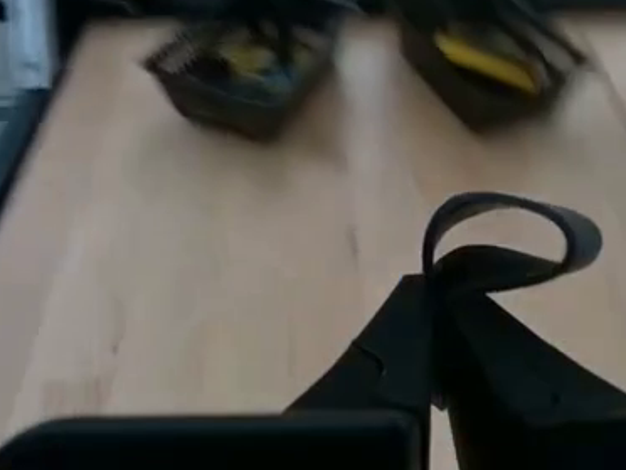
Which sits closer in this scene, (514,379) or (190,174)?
(514,379)

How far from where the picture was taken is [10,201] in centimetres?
40.3

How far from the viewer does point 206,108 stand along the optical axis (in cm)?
42.1

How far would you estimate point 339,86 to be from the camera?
1.553 ft

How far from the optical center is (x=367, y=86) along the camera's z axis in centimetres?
47.3

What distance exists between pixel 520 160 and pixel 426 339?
0.370 metres

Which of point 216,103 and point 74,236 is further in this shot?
point 216,103

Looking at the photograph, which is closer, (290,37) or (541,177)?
(541,177)

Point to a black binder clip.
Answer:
(490,268)

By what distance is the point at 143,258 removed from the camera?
365mm

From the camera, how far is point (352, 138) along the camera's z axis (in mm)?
430

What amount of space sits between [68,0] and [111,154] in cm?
19.3

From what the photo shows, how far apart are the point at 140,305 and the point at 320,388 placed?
0.297 meters

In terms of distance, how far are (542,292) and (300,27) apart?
31.7 cm

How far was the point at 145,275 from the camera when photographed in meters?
0.357

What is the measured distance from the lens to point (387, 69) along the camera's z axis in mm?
489

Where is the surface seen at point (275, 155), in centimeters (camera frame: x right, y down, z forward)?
(-2.7, -6.0, 42.1)

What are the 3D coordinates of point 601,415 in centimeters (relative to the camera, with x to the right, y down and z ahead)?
(2.9, 1.8, 5.2)
